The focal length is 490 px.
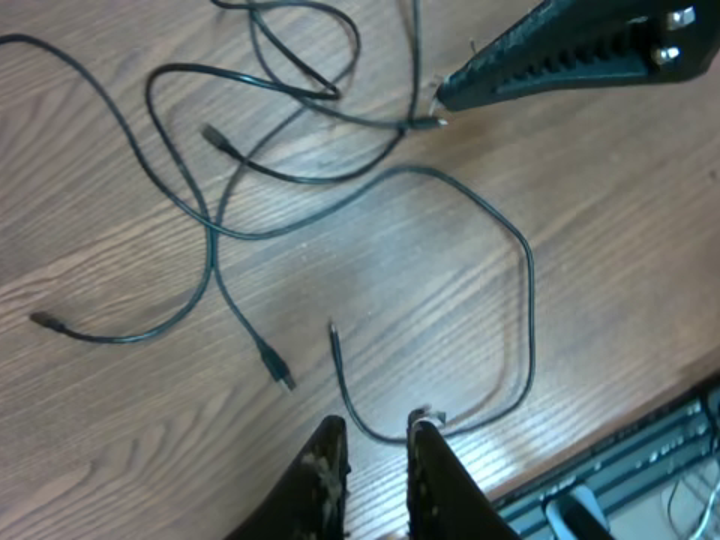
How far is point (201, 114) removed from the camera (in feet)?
1.349

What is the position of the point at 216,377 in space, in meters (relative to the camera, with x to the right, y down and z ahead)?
(-0.122, 0.091, 0.422)

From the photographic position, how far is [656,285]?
1.422 feet

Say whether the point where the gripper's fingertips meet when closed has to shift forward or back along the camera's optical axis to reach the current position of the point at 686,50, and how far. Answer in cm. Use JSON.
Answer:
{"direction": "forward", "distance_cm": 3.3}

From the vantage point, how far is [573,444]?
1.435 ft

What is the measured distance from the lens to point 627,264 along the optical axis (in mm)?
431

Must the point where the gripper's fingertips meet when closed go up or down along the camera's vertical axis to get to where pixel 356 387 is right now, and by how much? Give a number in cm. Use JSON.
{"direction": "down", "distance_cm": 6.9}

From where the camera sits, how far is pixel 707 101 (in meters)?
0.427

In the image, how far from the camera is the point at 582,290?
16.96 inches

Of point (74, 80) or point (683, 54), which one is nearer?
point (683, 54)

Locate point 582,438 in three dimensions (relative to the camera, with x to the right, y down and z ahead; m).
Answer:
(0.206, 0.156, 0.437)

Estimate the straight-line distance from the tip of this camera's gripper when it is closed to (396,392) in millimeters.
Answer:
343

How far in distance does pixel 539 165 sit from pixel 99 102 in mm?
374

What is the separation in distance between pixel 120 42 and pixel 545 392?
1.543 feet

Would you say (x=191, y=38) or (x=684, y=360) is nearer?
(x=191, y=38)

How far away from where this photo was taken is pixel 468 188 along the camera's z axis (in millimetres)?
422

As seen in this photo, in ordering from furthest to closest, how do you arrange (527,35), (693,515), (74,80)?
1. (693,515)
2. (74,80)
3. (527,35)

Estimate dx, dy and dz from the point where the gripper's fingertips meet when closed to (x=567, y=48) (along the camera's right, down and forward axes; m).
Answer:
(0.055, -0.096, 0.039)

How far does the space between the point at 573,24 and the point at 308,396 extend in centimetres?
36.4

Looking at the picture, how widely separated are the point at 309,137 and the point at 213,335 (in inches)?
7.34

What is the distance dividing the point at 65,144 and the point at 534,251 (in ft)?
1.331

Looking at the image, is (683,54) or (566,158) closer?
(683,54)

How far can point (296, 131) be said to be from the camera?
0.414 m

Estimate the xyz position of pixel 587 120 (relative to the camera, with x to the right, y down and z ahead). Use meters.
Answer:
(0.203, -0.133, 0.423)

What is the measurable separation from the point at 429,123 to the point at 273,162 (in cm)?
13.7

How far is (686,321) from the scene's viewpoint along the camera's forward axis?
436mm

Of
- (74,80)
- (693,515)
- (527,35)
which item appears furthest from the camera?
(693,515)
